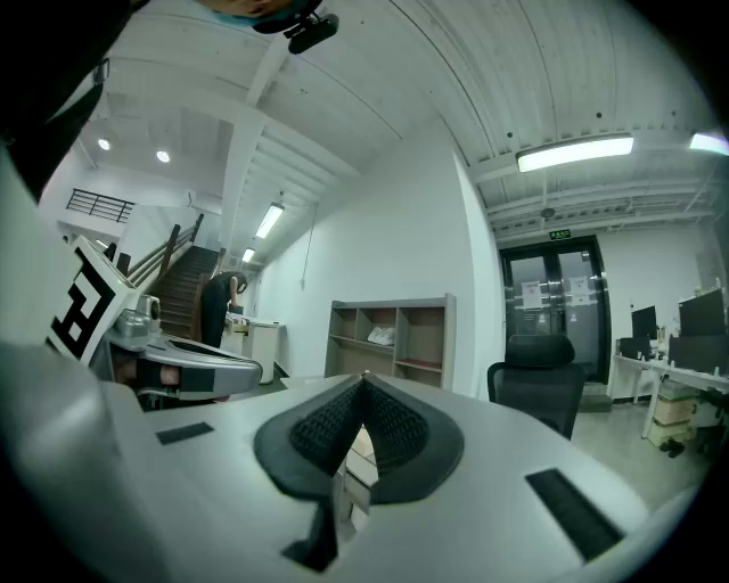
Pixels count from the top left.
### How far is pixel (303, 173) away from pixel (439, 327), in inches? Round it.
91

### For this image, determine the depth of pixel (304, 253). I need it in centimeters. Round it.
236

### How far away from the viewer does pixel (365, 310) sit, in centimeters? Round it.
112

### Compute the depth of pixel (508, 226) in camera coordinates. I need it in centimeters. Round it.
224

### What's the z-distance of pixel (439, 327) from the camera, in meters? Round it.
0.81

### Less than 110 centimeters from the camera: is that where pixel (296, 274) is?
Nope.

